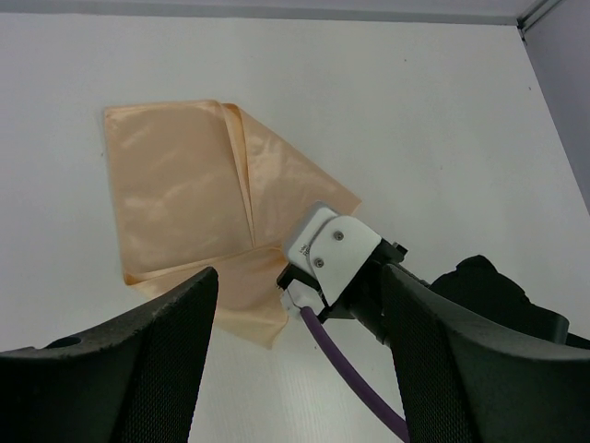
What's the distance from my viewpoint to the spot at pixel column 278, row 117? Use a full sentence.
Measured from the camera, the spot at pixel column 278, row 117 is 52.3 cm away.

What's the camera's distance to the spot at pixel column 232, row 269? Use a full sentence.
The scene depth at the spot at pixel column 232, row 269 is 45.3 cm.

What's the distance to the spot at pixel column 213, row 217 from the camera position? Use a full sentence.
The distance between the camera and the spot at pixel column 213, row 217 comes out to 46.3 cm.

